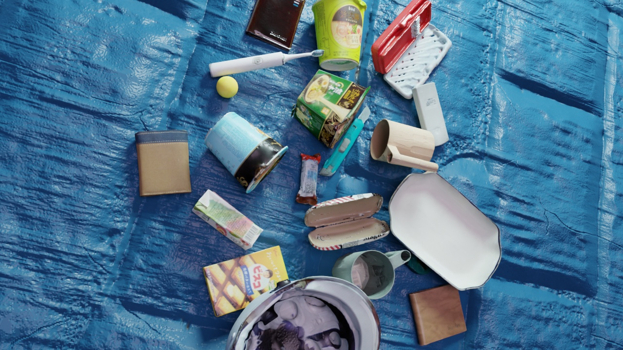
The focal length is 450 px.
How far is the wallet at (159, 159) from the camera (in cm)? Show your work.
Edges: (163, 130), (163, 194)
True span ≈ 11.3 cm
Apparent span = 194 - 130 = 64 px
Distance from the camera = focal length · true span / apparent span = 450 · 11.3 / 64 = 79.5 cm
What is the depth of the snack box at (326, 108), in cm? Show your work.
Edges: (355, 82), (320, 141)
True span ≈ 13.1 cm
Apparent span = √((355 - 320)² + (141 - 82)²) = 69 px
Distance from the camera = focal length · true span / apparent span = 450 · 13.1 / 69 = 85.4 cm
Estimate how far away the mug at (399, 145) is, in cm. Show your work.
Edges: (369, 149), (438, 166)
True span ≈ 14.0 cm
Apparent span = √((438 - 369)² + (166 - 149)²) = 71 px
Distance from the camera = focal length · true span / apparent span = 450 · 14.0 / 71 = 88.7 cm
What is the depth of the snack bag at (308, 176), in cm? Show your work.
Edges: (310, 155), (306, 204)
True span ≈ 9.4 cm
Apparent span = √((310 - 306)² + (204 - 155)²) = 49 px
Distance from the camera = focal length · true span / apparent span = 450 · 9.4 / 49 = 86.3 cm
